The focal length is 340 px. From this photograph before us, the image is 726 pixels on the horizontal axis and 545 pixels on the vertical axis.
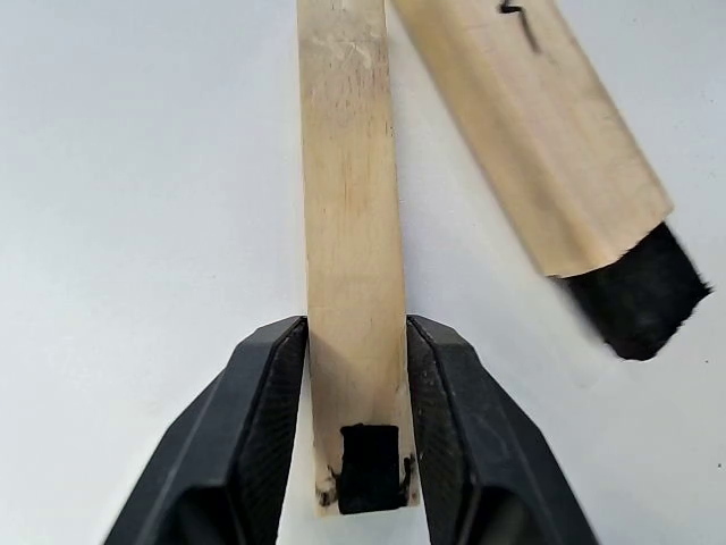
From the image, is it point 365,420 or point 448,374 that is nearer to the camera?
point 448,374

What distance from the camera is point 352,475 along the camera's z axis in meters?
0.089

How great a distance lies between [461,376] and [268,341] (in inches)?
1.68

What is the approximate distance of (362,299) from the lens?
3.74 inches

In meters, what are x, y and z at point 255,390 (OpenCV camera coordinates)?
(-0.020, 0.017, 0.064)

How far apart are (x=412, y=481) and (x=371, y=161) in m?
0.089

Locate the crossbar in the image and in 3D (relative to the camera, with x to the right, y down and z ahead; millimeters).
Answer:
(346, 172), at (-5, -36, 100)

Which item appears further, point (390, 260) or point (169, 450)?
point (390, 260)

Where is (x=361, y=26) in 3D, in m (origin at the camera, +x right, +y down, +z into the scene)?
(0.000, -0.081, 0.103)

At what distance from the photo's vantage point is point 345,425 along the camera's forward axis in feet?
0.297

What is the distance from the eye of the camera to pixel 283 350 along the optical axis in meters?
0.076

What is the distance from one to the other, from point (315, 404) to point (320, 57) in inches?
3.95

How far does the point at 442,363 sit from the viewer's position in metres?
0.070

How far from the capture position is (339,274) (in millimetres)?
96

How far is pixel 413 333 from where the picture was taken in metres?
0.090

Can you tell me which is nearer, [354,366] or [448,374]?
[448,374]

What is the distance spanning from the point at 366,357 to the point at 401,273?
2.6 centimetres

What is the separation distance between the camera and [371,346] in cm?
9.3
